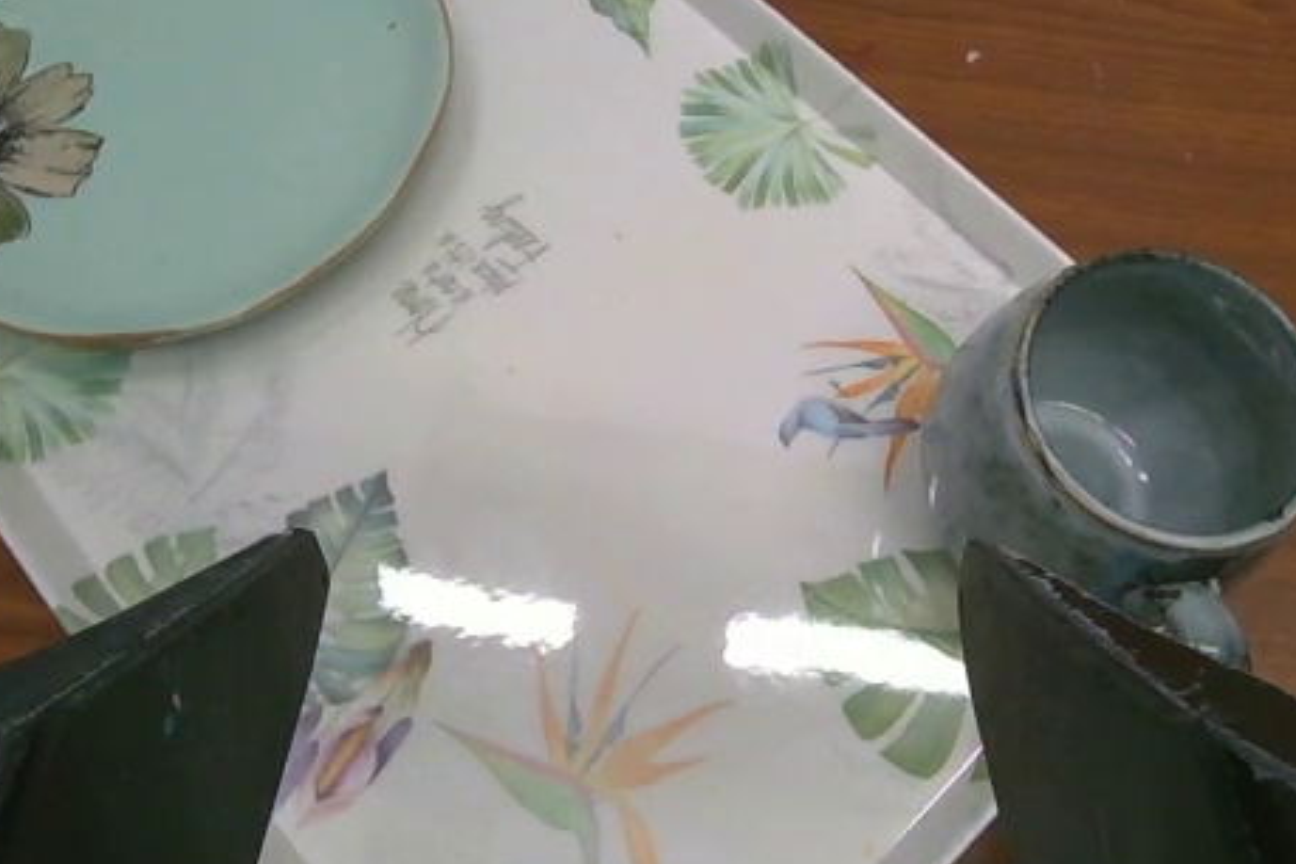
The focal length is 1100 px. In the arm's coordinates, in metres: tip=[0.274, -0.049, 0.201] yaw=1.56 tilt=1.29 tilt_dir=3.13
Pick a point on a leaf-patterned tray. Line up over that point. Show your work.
Leaf-patterned tray: at (656, 410)
Where the gripper would land: (661, 751)
Error right in the image ≈ -0.002 m
Error up in the image ≈ 0.104 m
Image right, in the arm's axes = (cos(yaw), sin(yaw)) = (cos(1.56), sin(1.56)) = (0.011, 1.000)
Image up, in the arm's axes = (-sin(yaw), cos(yaw)) = (-1.000, 0.011)
Move = error right · image right + error up · image up = -0.002 · (0.011, 1.000) + 0.104 · (-1.000, 0.011) = (-0.104, -0.001) m
Goal = tip + move = (0.274, -0.049) + (-0.104, -0.001) = (0.170, -0.050) m
Length of the move = √((-0.104)² + (-0.001)²) = 0.104 m
Lined up before the move (within 0.02 m)? 0.104 ≥ 0.02, so no
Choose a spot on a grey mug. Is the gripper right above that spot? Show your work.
Grey mug: at (1147, 422)
Where the gripper would land: (661, 751)
Error right in the image ≈ 0.149 m
Error up in the image ≈ 0.093 m
Image right, in the arm's axes = (cos(yaw), sin(yaw)) = (cos(1.56), sin(1.56)) = (0.011, 1.000)
Image up, in the arm's axes = (-sin(yaw), cos(yaw)) = (-1.000, 0.011)
Move = error right · image right + error up · image up = 0.149 · (0.011, 1.000) + 0.093 · (-1.000, 0.011) = (-0.091, 0.150) m
Goal = tip + move = (0.274, -0.049) + (-0.091, 0.150) = (0.183, 0.101) m
Length of the move = √((-0.091)² + 0.150²) = 0.175 m
Lined up (within 0.02 m)? 0.175 ≥ 0.02, so no
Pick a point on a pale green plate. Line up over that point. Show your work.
Pale green plate: at (176, 97)
Where the gripper would land: (661, 751)
Error right in the image ≈ -0.175 m
Error up in the image ≈ 0.221 m
Image right, in the arm's axes = (cos(yaw), sin(yaw)) = (cos(1.56), sin(1.56)) = (0.011, 1.000)
Image up, in the arm's axes = (-sin(yaw), cos(yaw)) = (-1.000, 0.011)
Move = error right · image right + error up · image up = -0.175 · (0.011, 1.000) + 0.221 · (-1.000, 0.011) = (-0.223, -0.173) m
Goal = tip + move = (0.274, -0.049) + (-0.223, -0.173) = (0.051, -0.222) m
Length of the move = √((-0.223)² + (-0.173)²) = 0.282 m
Lined up before the move (within 0.02 m)? 0.282 ≥ 0.02, so no
